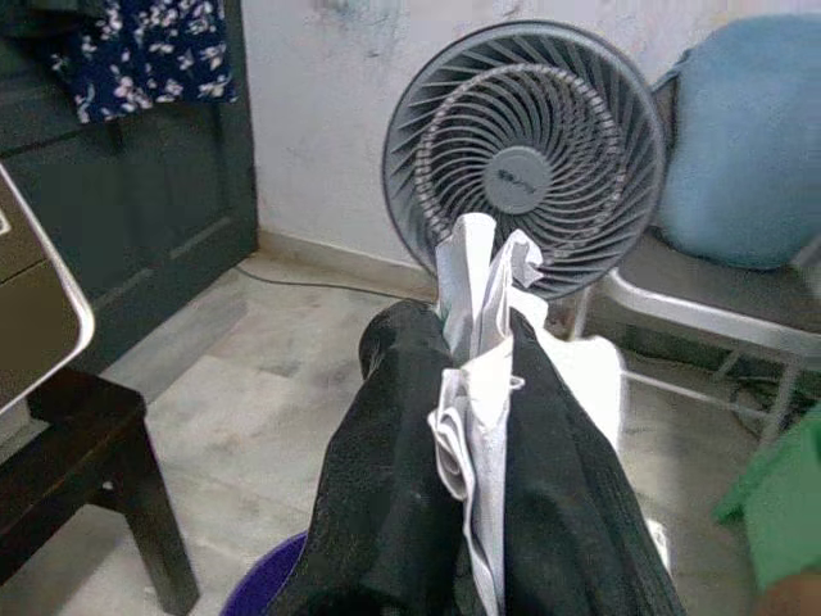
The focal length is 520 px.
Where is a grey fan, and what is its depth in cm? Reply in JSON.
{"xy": [529, 127], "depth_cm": 46.1}
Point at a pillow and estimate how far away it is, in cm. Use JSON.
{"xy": [742, 189], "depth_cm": 94.3}
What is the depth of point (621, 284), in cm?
87.8
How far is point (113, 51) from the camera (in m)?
0.891
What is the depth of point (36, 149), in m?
0.871
